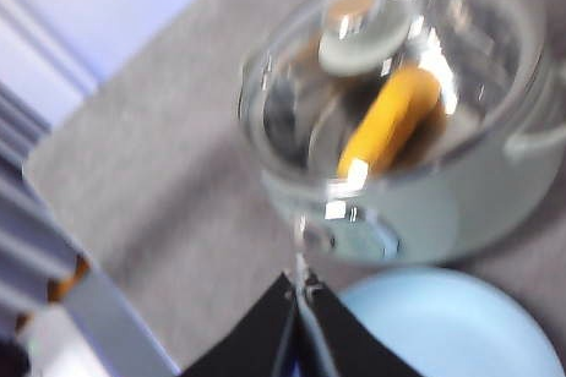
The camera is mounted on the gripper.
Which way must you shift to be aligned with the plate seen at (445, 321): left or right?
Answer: Right
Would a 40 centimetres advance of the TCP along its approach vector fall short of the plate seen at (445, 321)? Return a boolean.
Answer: False
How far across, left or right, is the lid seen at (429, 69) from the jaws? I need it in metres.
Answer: Right 0.120 metres
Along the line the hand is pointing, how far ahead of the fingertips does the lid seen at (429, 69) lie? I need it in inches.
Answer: Approx. 15.4 inches
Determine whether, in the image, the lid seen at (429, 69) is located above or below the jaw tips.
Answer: Above
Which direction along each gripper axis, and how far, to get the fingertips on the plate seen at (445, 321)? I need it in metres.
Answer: Right 0.111 metres, then down 0.180 metres, then forward 0.236 metres
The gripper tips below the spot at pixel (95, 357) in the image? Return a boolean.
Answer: False
